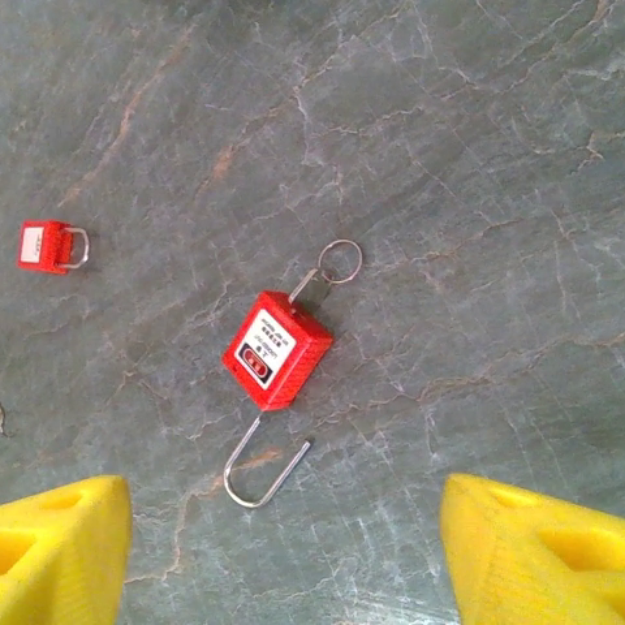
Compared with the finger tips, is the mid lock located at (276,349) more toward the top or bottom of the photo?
top
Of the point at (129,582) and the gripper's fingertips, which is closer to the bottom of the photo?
the point at (129,582)
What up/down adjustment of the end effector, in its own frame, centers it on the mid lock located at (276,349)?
down: 1.9 inches
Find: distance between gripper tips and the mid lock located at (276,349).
5.8 inches
